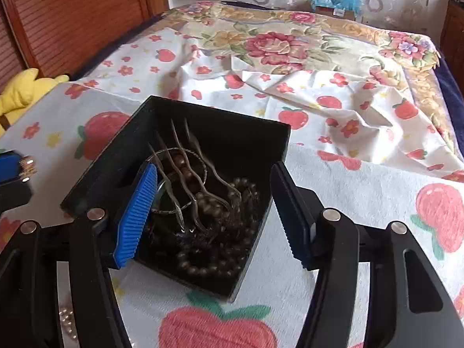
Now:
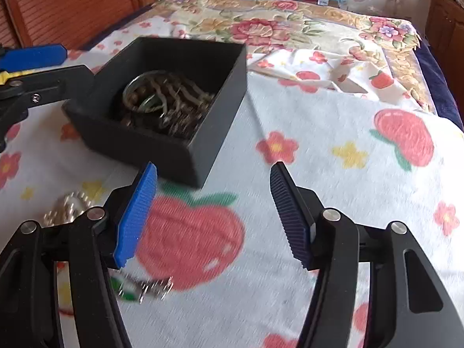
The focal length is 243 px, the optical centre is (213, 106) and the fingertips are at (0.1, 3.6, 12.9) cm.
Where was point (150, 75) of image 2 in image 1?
[166, 152]
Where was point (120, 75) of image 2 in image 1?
[130, 146]
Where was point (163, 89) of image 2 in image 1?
[184, 173]
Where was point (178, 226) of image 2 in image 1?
[208, 338]
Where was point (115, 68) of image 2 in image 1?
[122, 141]
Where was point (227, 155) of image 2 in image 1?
[261, 261]
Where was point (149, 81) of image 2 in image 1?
[166, 157]
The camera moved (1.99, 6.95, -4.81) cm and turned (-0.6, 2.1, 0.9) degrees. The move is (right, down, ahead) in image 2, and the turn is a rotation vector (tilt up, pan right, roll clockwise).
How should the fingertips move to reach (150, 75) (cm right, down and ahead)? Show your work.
In image 1: (166, 152)
Lens distortion: small
With the camera's turn undone = (166, 152) rotated by (0.6, -2.1, -0.9) degrees = (158, 151)
Shift in y = 151 − 75 = 76 px
Pixels from centre = 151 − 106 = 45 px
Depth = (focal length × move down − pixels from centre × move ahead) / shift = (243 × 6.95 − 45 × (-4.81)) / 76 = (1688.85 − (-216.45)) / 76 = 1905.3 / 76 = 25.1 cm
Right of the camera ≈ -6.8 cm
Down from the camera ≈ -3.4 cm
From the fingertips = (right, down, depth) − fingertips = (-6.8, -3.4, 25.1) − (0.1, 3.6, 12.9) = (-6.9, -7.0, 12.2) cm
Between the fingers? no
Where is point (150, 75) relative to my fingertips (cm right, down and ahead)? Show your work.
In image 1: (166, 152)
Lens distortion: small
With the camera's turn undone = (166, 152) rotated by (0.6, -2.1, -0.9) degrees = (158, 151)
Shift in y = 151 − 75 = 76 px
Pixels from centre = 151 − 106 = 45 px
Depth = (focal length × move down − pixels from centre × move ahead) / shift = (243 × 6.95 − 45 × (-4.81)) / 76 = (1688.85 − (-216.45)) / 76 = 1905.3 / 76 = 25.1 cm
Right of the camera ≈ -6.8 cm
Down from the camera ≈ -3.3 cm
From the fingertips = (right, down, depth) − fingertips = (-6.8, -3.3, 25.1) − (0.1, 3.6, 12.9) = (-6.9, -6.9, 12.2) cm
Between the fingers? no
